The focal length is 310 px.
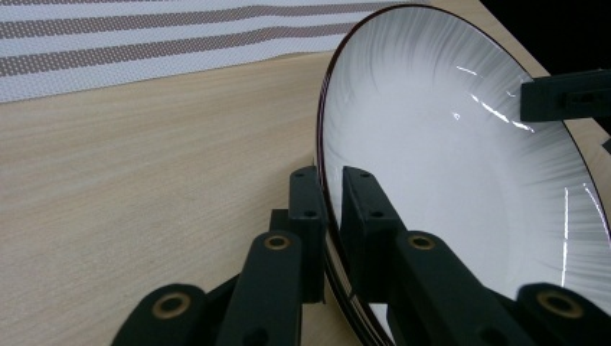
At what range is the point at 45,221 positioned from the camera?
120 mm

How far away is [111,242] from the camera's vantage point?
12.5 centimetres

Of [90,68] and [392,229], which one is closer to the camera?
[392,229]

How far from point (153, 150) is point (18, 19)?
0.096m

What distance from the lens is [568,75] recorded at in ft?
0.586

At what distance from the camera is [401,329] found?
66 mm

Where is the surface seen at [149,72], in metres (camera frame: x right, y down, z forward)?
(-0.085, -0.054, 0.168)

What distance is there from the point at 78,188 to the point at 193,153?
0.050 meters

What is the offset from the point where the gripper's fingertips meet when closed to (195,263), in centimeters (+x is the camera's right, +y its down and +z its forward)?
(-5.7, 3.1, 1.9)

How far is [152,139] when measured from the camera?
0.497 ft

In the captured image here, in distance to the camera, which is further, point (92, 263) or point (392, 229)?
point (92, 263)

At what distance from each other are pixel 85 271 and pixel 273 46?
0.551ft

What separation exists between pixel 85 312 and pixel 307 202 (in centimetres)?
9.5

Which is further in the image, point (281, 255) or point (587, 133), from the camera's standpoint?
point (587, 133)

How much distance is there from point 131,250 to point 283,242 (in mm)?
87

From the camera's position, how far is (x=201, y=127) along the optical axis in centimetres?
16.5

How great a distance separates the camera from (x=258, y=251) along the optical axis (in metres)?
0.066

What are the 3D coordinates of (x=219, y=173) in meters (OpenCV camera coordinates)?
(-0.043, 0.000, 0.156)

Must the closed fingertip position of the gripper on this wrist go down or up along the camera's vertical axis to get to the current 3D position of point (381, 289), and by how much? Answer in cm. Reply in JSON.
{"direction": "down", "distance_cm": 2.1}

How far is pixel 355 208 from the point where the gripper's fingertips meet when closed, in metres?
0.032

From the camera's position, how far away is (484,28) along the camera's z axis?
0.370m

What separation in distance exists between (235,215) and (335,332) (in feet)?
0.231

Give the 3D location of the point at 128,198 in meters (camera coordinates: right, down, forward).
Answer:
(-0.077, 0.011, 0.135)

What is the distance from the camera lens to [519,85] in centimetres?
19.9

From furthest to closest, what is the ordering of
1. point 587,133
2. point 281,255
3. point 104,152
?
point 587,133, point 104,152, point 281,255

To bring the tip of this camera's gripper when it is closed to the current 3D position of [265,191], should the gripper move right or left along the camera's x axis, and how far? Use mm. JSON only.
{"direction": "left", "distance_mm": 30}

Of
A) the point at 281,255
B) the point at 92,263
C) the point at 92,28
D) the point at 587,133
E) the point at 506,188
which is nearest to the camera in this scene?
the point at 281,255
